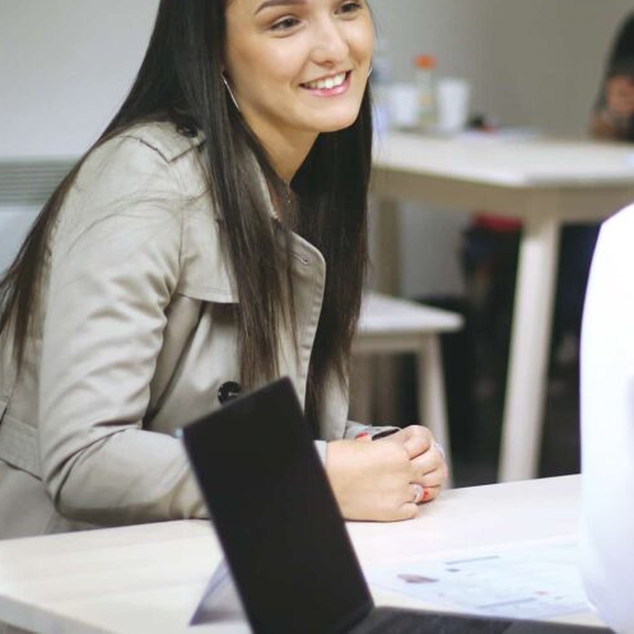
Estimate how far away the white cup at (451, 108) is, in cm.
510.9
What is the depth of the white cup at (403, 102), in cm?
513.7
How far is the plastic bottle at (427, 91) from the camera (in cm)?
518.4
